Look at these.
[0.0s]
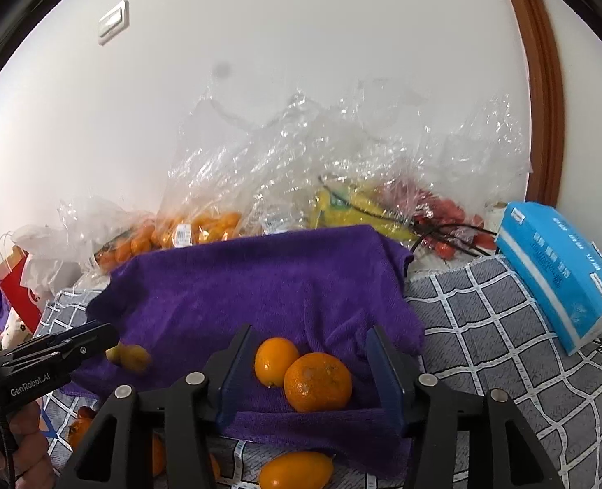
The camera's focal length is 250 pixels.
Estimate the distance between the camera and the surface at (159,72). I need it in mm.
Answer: approximately 321 millimetres
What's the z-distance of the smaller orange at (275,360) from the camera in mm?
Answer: approximately 154 millimetres
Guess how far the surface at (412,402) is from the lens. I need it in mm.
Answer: approximately 62 millimetres
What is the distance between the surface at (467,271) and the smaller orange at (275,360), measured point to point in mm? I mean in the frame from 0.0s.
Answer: approximately 200 millimetres
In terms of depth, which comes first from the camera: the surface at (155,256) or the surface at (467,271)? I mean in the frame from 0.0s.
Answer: the surface at (467,271)
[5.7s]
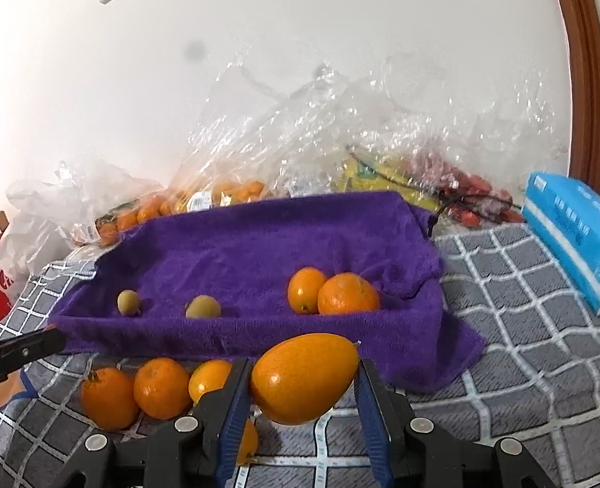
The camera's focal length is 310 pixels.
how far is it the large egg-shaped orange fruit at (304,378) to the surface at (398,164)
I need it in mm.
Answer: approximately 315 millimetres
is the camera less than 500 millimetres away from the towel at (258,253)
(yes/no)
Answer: yes
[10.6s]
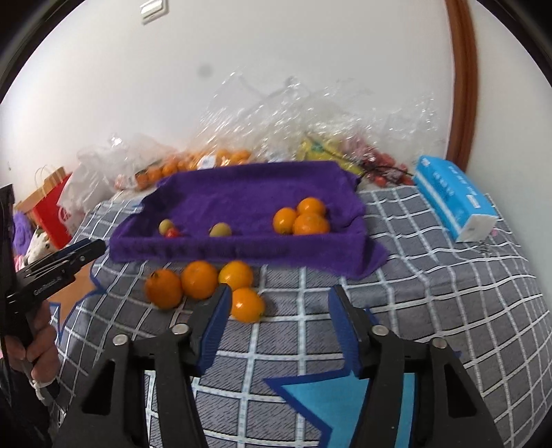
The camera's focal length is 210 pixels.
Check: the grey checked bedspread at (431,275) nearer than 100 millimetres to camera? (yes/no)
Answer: no
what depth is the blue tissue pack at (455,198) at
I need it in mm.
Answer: approximately 219 millimetres
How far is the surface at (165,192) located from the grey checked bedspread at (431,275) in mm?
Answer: approximately 422 millimetres
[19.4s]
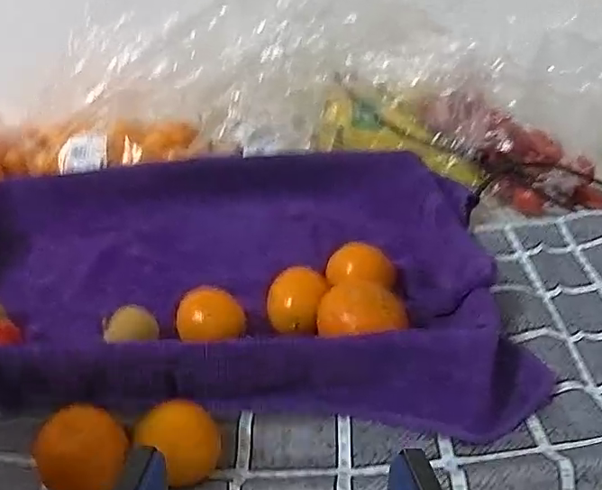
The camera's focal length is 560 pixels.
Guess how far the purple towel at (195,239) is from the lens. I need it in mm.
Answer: approximately 365 millimetres
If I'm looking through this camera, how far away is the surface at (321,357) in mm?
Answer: approximately 226 millimetres
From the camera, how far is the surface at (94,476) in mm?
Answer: approximately 191 millimetres
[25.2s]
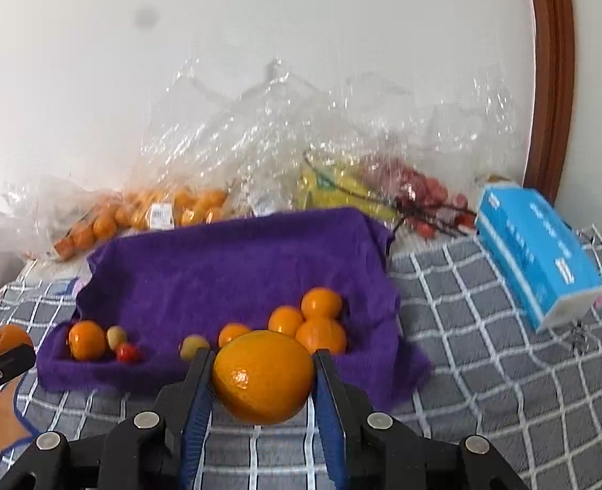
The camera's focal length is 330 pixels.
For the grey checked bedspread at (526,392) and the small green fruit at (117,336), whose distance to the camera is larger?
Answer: the small green fruit
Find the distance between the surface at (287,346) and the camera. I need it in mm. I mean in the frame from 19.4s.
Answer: approximately 226 millimetres
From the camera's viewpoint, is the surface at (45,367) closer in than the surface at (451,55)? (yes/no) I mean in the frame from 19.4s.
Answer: yes
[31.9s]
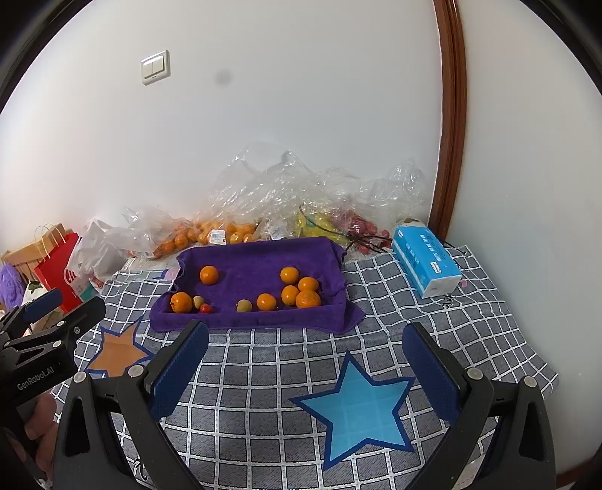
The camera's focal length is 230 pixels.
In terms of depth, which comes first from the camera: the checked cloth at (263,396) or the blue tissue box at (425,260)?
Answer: the checked cloth
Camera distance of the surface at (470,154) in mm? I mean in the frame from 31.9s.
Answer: approximately 464 millimetres
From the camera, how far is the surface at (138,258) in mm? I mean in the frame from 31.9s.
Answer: approximately 553 millimetres
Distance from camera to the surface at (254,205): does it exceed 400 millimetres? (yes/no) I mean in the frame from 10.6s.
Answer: no
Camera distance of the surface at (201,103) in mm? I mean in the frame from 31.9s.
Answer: approximately 448 millimetres
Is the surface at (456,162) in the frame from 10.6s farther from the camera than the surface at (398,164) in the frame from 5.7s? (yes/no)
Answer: yes
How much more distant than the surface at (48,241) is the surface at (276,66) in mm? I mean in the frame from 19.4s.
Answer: approximately 61 millimetres
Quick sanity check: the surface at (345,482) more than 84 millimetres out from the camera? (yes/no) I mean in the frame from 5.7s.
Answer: yes
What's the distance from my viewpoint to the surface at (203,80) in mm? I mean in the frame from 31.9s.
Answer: approximately 411 millimetres
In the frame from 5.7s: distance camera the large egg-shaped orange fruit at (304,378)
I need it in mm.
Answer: approximately 96 millimetres
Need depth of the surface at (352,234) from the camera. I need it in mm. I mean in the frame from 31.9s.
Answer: approximately 532 millimetres
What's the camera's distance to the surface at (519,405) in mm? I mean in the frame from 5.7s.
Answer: approximately 113 millimetres
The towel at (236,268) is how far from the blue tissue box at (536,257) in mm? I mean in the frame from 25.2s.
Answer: approximately 323 millimetres
